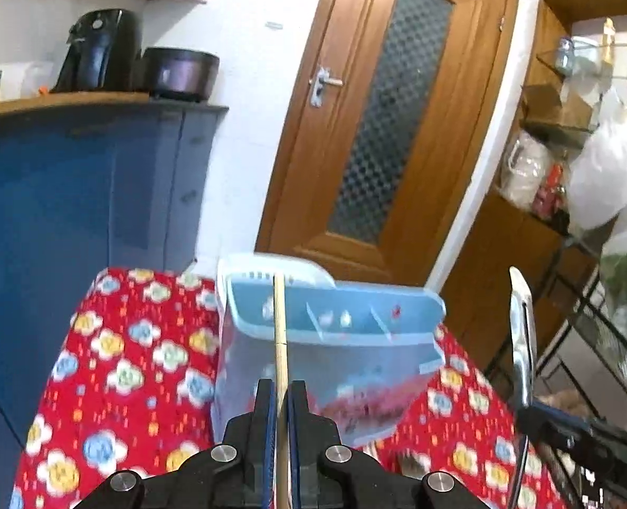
what is distance between point (234,40) and point (94,311)
Use millimetres. A rough figure will do. Number only. 1340
what is distance between point (274,160) and point (313,472)
Use millimetres. A rough figure will do. Number only. 1442
what is distance between point (219,440) and point (155,365)
Use millimetres. A rough figure will do. Number only. 113
Depth to point (219,440), please. Use millimetres. A rough figure will do. Number only. 232
What is the depth value of point (94,311)? Use millimetres. A rough figure will do. Number only. 331
Can you tell if point (274,160) is more than 2200 mm away from the camera? Write 1 for yes and 0 for no. 0
